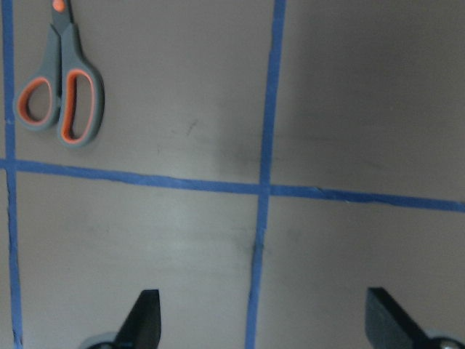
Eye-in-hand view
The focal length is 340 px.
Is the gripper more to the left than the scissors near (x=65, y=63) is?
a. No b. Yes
a
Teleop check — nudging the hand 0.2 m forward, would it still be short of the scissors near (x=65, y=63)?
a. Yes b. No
b
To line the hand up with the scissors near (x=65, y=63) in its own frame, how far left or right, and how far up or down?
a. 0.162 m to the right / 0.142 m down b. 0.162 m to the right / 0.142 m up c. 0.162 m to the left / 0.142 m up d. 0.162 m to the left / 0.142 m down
c
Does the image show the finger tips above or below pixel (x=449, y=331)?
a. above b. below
a
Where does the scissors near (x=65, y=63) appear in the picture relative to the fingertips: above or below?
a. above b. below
a
